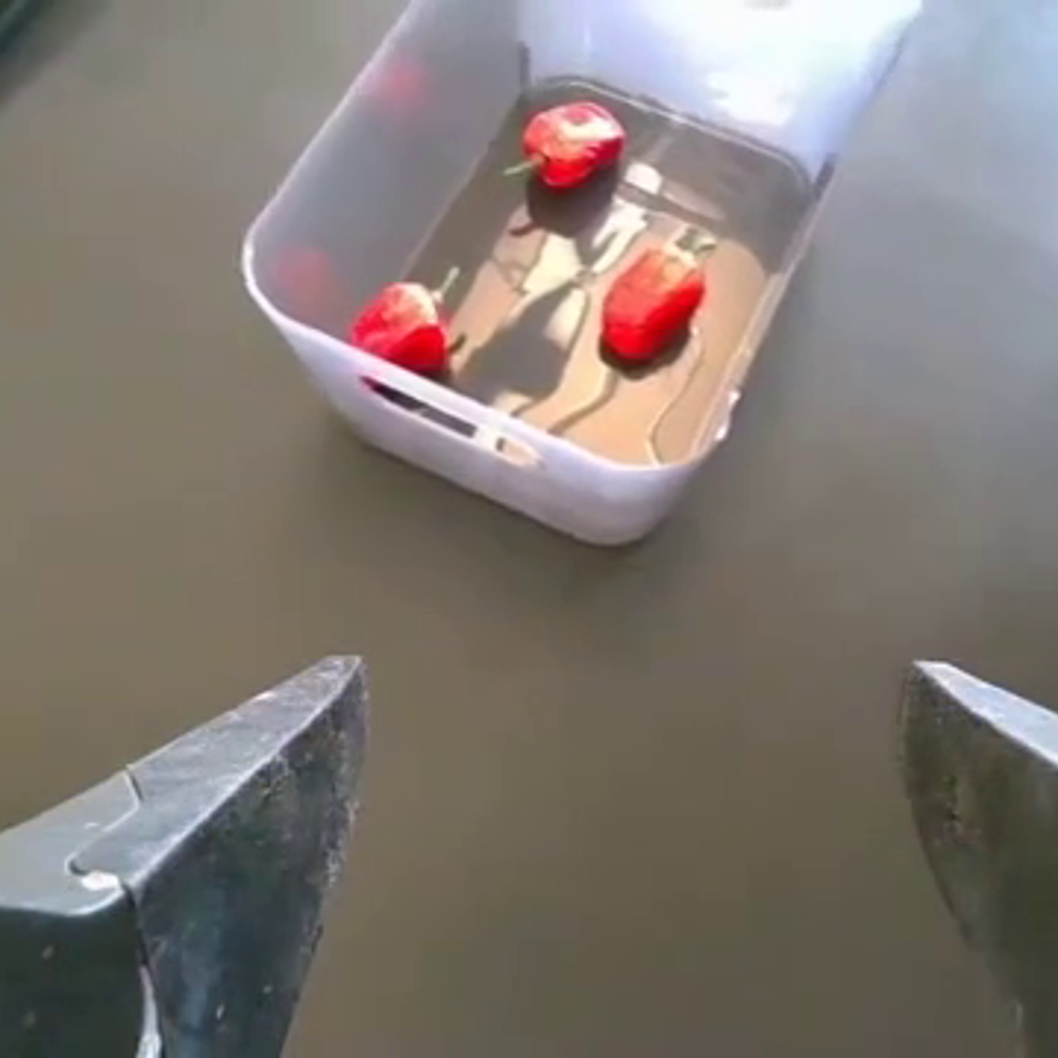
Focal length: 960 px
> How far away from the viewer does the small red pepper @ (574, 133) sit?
approximately 0.340 m
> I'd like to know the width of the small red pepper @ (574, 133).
approximately 0.034 m
